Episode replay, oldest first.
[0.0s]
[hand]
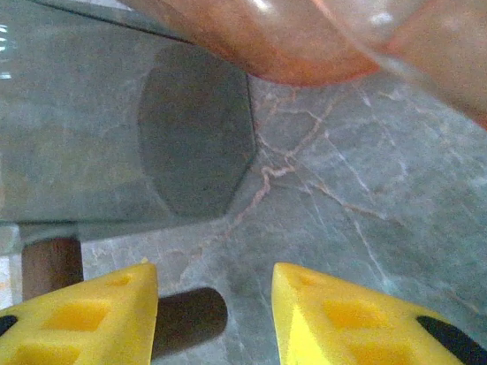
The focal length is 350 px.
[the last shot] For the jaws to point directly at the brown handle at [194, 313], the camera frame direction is down.
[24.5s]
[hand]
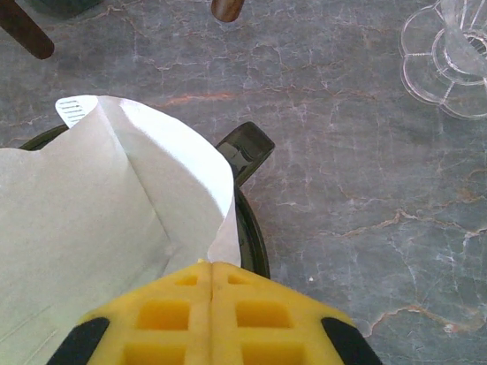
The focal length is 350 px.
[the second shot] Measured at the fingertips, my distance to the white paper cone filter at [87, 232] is 4.8 centimetres.
